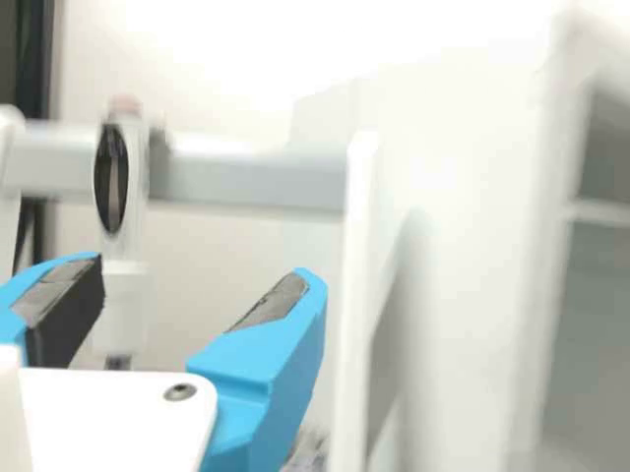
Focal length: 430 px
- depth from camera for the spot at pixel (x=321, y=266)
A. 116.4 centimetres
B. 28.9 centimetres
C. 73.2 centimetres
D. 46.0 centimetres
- D
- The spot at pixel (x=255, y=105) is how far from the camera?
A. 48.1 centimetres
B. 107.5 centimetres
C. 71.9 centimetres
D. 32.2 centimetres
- B
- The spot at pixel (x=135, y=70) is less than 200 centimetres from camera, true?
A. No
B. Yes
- B
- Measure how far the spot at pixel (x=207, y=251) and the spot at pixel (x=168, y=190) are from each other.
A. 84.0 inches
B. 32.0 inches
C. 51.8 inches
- B
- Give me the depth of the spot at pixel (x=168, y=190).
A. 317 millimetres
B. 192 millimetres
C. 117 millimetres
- A
